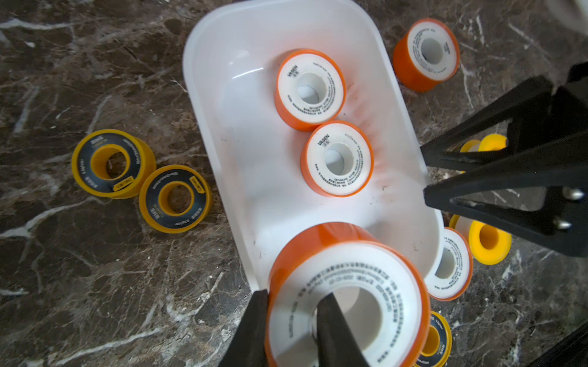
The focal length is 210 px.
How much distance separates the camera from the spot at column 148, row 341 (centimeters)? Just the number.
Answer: 18.3
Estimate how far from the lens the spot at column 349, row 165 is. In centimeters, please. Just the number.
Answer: 20.6
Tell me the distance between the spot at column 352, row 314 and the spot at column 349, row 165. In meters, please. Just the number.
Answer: 0.138
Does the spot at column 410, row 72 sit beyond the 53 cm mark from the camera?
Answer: no
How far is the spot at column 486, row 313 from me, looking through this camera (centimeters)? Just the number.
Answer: 25.3
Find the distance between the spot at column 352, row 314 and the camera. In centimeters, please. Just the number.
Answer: 9.1
